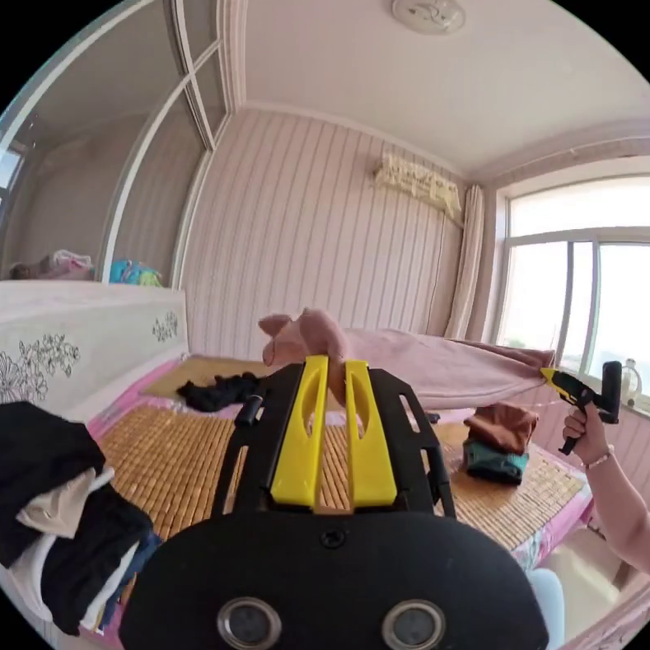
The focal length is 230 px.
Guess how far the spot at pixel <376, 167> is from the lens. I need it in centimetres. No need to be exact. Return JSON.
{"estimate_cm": 219}

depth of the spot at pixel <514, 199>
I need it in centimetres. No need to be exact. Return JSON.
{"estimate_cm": 200}

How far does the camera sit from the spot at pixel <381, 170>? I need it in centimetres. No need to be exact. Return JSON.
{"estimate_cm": 210}

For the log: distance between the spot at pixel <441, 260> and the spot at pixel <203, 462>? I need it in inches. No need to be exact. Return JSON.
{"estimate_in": 114}

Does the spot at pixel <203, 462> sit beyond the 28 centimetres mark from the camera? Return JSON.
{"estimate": true}

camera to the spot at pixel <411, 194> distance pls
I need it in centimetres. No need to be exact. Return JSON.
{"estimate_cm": 230}

